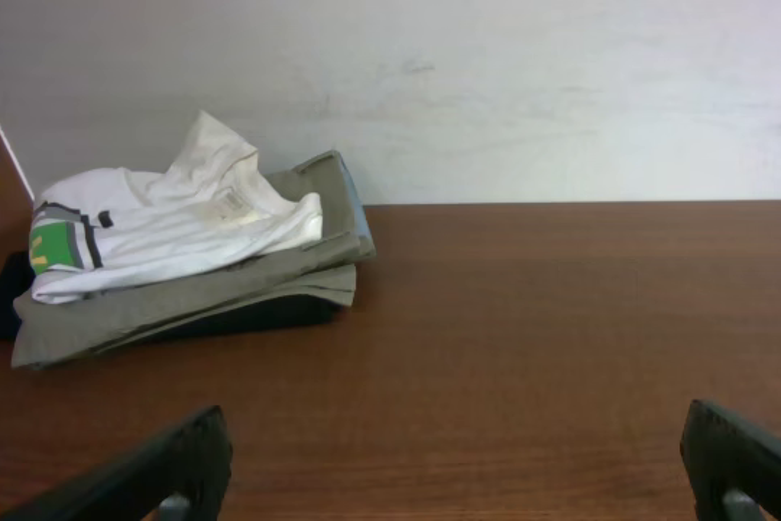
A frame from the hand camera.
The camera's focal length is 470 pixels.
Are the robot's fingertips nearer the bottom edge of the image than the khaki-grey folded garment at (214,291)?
yes
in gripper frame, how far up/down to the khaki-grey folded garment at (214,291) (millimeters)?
down: 115 millimeters
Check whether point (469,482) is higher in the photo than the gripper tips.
no
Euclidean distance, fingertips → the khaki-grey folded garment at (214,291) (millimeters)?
344 millimeters
